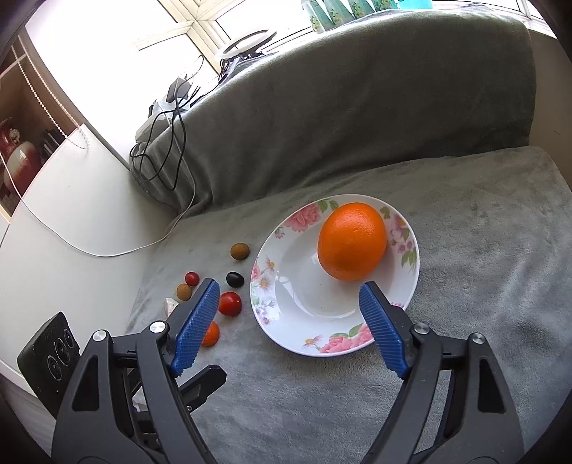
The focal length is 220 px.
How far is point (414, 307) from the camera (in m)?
0.166
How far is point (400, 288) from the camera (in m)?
0.163
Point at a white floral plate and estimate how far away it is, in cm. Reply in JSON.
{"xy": [286, 321], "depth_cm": 20.6}
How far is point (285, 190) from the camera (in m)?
0.390
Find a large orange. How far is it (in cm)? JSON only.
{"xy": [352, 246], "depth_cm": 17.6}
